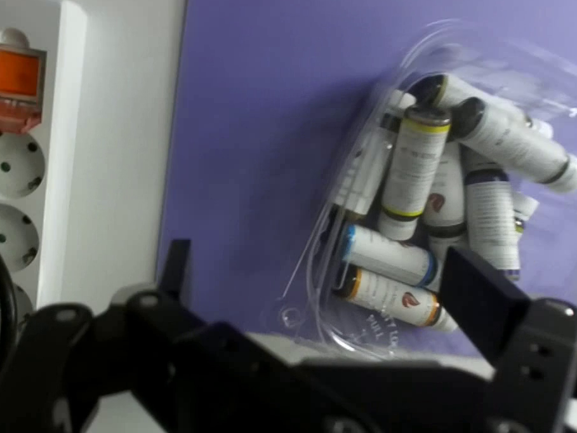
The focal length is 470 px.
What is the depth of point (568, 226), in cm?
30.7
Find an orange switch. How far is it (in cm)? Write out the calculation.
Pixel: (16, 68)
Opposite edges: (13, 94), (18, 53)
Span in the image = sqrt((18 - 13)^2 + (94 - 53)^2) = 41 px
True span: about 2.0 cm
Distance from the camera = focal length * true span / span in the image = 470 * 2.0 / 41 = 22.9 cm
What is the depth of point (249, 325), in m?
0.314
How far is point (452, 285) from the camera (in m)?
0.153
